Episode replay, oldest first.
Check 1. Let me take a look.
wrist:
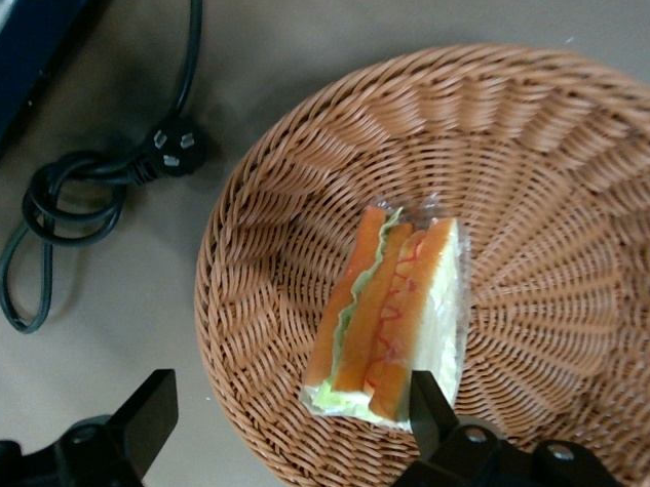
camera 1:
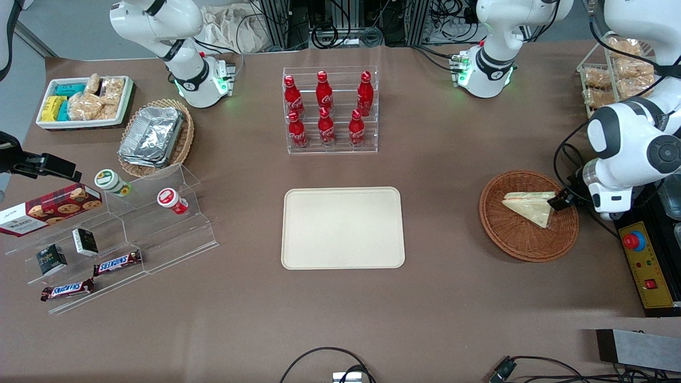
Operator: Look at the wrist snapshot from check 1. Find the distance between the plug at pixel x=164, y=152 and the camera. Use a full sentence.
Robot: The camera sees the plug at pixel x=164, y=152 at a depth of 24.0 centimeters.
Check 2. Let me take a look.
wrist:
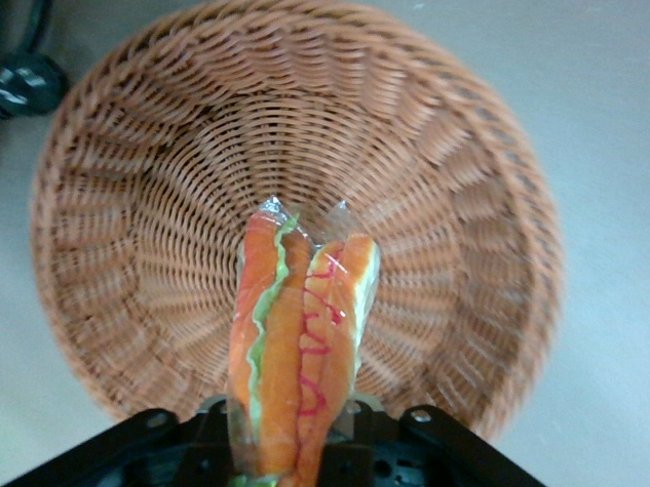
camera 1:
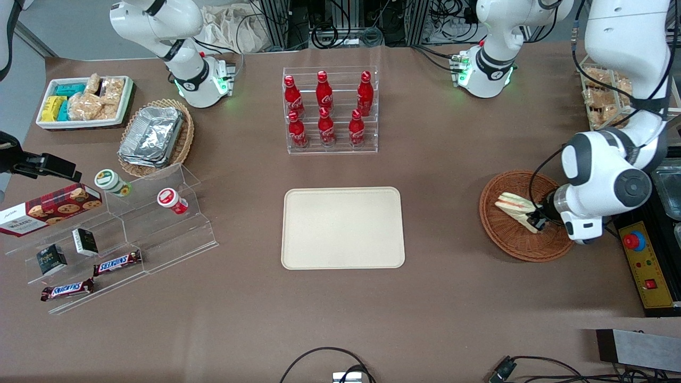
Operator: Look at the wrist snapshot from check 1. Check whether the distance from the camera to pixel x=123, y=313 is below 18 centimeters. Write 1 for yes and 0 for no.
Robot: 0
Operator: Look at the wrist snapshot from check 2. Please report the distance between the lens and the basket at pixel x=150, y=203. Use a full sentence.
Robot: The basket at pixel x=150, y=203 has a depth from the camera of 25.7 centimeters.
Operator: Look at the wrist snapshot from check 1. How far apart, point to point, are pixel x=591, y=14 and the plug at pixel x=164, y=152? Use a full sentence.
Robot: The segment joining pixel x=591, y=14 and the plug at pixel x=164, y=152 has a length of 24.9 centimeters.
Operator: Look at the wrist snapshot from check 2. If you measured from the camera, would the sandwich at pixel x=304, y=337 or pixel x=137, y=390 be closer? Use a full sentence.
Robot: The nearer to the camera, of the sandwich at pixel x=304, y=337 and pixel x=137, y=390, is the sandwich at pixel x=304, y=337.
